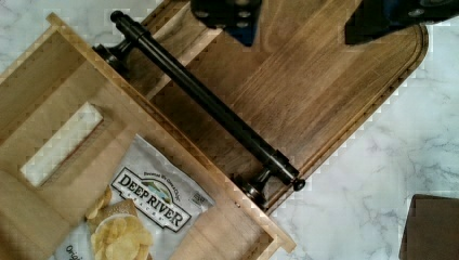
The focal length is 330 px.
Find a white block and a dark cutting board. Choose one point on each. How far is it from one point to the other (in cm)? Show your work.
White block: pixel (60, 145), depth ≈ 40.0 cm
Dark cutting board: pixel (325, 92), depth ≈ 44.6 cm
Gap in the image plane ≈ 33.6 cm
Depth gap = 44.6 - 40.0 = 4.6 cm
Total distance = √(gap in the image plane² + depth gap²) = √(33.6² + 4.6²) = 33.9 cm
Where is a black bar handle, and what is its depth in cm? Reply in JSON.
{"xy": [206, 100], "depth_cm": 38.1}
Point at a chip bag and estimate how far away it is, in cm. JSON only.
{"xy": [146, 206], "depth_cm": 39.0}
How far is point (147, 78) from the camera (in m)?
0.462
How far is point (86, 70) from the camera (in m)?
0.449
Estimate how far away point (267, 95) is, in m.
0.450
